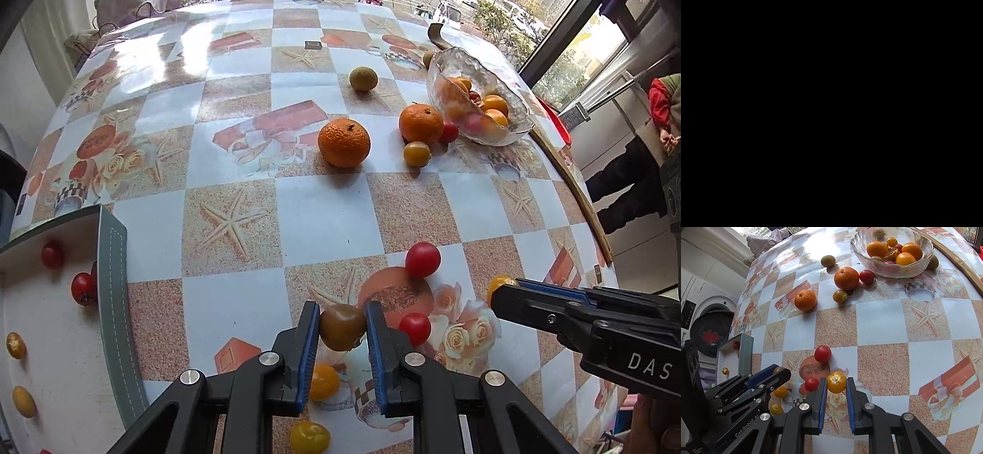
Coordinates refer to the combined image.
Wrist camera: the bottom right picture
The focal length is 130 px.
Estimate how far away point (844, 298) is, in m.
0.176
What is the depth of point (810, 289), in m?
0.224
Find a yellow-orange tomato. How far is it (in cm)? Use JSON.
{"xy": [836, 382], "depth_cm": 11.6}
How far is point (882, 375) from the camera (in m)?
0.148
